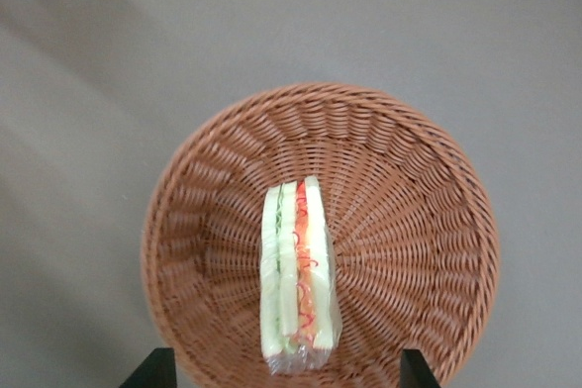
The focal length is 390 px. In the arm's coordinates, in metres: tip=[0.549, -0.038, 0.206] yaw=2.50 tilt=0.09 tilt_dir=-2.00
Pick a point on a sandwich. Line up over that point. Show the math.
Sandwich: pixel (294, 277)
Spot straight below the gripper: (303, 298)
Offset right in the picture ≈ -0.007 m
Offset up in the picture ≈ 0.012 m
Picture right, in the arm's axes = (cos(yaw), sin(yaw)) = (cos(2.50), sin(2.50)) = (-0.801, 0.598)
Picture up, in the arm's axes = (-sin(yaw), cos(yaw)) = (-0.598, -0.801)
Move = offset right × picture right + offset up × picture up = -0.007 × (-0.801, 0.598) + 0.012 × (-0.598, -0.801) = (-0.002, -0.014) m
Target = tip + move = (0.549, -0.038) + (-0.002, -0.014) = (0.547, -0.052) m
Length of the move = √((-0.002)² + (-0.014)²) = 0.014 m
Lined up before the move (within 0.02 m)? 0.014 < 0.02, so yes
